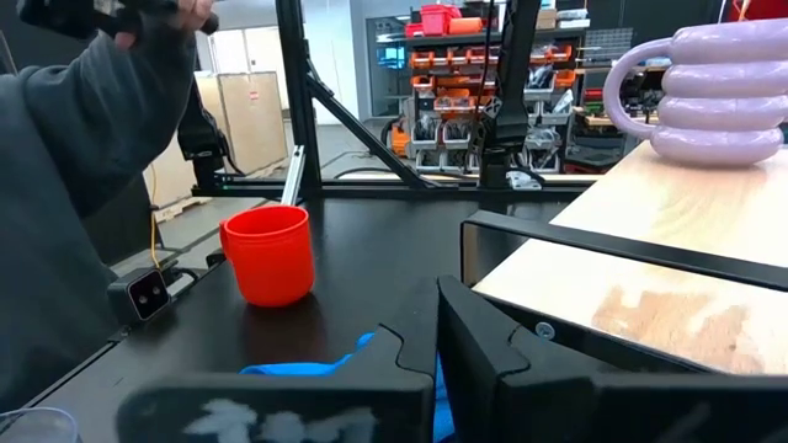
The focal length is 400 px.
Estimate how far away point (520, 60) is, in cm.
62.2
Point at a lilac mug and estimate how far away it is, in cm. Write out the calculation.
Position in the image: (723, 105)
Edges: (695, 27), (695, 164)
Size in pixels = 164 − 27 = 137 px
True size ≈ 10.6 cm
Distance from the camera = focal length × true size ÷ size in pixels = 400 × 10.6 ÷ 137 = 30.9 cm
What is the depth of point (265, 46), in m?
4.30
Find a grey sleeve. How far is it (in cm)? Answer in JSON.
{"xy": [105, 102], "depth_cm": 45.0}
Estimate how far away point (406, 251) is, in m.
0.55
